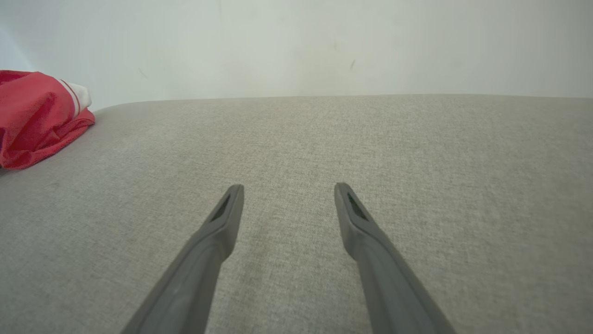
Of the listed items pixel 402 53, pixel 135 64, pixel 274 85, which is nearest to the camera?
pixel 402 53

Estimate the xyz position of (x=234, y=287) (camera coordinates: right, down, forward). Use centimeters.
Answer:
(-3.1, 5.0, 10.9)

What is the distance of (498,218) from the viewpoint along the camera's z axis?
0.379 feet

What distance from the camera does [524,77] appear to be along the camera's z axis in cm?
37.2

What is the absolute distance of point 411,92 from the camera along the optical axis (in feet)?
1.465

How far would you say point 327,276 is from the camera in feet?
0.350

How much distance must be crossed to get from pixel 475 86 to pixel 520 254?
432mm

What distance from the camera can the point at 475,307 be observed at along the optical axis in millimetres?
89

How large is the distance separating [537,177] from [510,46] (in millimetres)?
373

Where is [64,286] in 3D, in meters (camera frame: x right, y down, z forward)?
(-0.135, 0.059, 0.125)

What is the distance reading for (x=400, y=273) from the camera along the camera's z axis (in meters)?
0.066

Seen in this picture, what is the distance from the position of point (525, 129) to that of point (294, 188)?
190 millimetres

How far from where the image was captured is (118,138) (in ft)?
0.889

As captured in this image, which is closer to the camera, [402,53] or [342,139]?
[342,139]

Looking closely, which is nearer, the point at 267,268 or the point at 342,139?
the point at 267,268

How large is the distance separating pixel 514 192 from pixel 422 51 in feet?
1.247

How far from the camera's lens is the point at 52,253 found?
0.144 metres

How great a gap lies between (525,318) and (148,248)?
7.24 inches

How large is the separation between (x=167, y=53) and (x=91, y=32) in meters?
0.269

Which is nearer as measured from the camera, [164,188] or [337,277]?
[337,277]

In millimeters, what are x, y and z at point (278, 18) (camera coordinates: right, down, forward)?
(-38, -327, 445)

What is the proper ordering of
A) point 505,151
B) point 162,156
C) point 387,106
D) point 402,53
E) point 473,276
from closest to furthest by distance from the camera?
point 473,276 < point 505,151 < point 162,156 < point 387,106 < point 402,53

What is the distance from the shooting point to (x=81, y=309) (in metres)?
0.113
